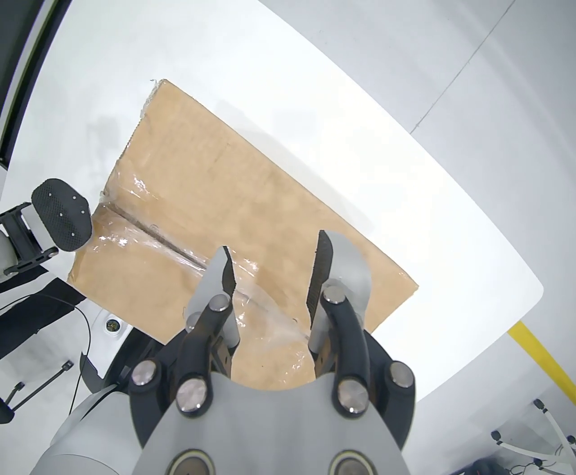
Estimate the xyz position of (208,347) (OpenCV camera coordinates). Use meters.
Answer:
(-0.023, 0.034, 0.072)

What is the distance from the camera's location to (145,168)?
7.50 inches

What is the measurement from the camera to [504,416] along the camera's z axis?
1.24m

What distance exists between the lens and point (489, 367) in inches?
44.66

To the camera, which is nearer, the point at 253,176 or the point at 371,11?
the point at 253,176

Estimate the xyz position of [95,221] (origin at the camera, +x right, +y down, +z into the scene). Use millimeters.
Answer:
(-177, -21, 206)

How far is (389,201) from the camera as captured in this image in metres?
0.36

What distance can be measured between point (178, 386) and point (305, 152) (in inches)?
13.21

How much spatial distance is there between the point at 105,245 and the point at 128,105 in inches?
9.83

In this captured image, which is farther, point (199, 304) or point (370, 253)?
point (370, 253)

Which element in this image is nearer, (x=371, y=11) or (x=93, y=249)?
(x=93, y=249)

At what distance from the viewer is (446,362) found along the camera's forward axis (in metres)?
0.45

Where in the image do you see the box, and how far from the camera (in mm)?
(216, 189), 195 mm

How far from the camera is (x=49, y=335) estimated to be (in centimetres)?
110.4

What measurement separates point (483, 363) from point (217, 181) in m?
1.65

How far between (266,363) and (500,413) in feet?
6.29

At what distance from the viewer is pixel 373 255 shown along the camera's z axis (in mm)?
209

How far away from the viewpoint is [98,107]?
32.1cm
